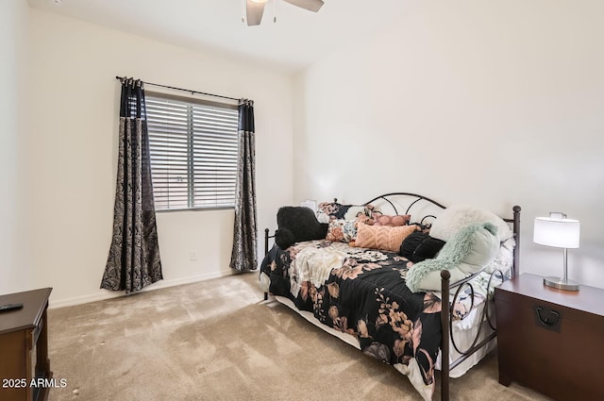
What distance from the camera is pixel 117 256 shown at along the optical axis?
2.93 m

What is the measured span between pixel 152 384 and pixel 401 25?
3.47m

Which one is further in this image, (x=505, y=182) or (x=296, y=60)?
(x=296, y=60)

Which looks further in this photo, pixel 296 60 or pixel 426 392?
pixel 296 60

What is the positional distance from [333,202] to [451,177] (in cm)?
145

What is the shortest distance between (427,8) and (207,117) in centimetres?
259

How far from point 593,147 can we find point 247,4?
245 cm

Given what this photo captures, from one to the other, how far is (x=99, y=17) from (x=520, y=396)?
4332mm

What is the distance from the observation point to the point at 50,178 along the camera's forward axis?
8.91 feet

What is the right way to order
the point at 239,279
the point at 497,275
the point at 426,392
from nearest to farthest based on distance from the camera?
the point at 426,392
the point at 497,275
the point at 239,279

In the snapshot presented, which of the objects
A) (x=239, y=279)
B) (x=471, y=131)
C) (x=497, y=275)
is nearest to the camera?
(x=497, y=275)

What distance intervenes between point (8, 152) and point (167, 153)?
138 cm

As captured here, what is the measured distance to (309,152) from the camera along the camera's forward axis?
13.2 feet

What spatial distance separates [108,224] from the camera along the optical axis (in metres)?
2.98

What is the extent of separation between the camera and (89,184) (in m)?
2.88

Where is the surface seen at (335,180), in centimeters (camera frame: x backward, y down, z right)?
(-362, -25, 42)

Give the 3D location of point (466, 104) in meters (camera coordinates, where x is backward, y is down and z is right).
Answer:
(-2.33, -0.78, 1.33)

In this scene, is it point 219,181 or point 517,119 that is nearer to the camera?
point 517,119

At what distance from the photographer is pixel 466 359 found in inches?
63.7

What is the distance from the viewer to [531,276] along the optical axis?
1.83 metres

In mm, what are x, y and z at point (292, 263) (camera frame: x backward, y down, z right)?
(-2510, 550, -86)

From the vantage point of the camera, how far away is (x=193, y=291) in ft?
10.4

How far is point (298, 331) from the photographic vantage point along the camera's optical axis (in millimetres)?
2273
